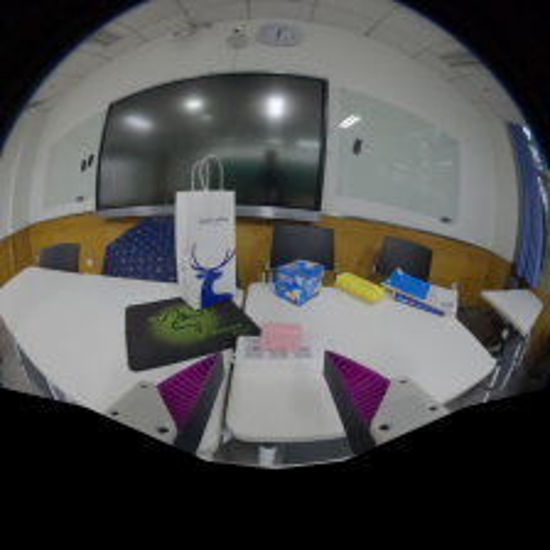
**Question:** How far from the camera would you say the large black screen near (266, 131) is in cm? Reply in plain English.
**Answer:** The camera sees the large black screen near (266, 131) at a depth of 121.8 cm.

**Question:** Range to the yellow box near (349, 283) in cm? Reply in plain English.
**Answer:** The range from the camera to the yellow box near (349, 283) is 66.0 cm.

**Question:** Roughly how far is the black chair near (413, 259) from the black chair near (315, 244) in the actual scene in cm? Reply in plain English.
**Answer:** distance from the black chair near (413, 259) to the black chair near (315, 244) is roughly 75.5 cm

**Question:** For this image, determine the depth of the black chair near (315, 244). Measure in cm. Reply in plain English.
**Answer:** The distance between the lens and the black chair near (315, 244) is 138.9 cm.

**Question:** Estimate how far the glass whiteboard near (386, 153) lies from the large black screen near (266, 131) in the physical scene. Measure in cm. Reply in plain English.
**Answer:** A string stretched from the large black screen near (266, 131) to the glass whiteboard near (386, 153) would measure 98.0 cm.

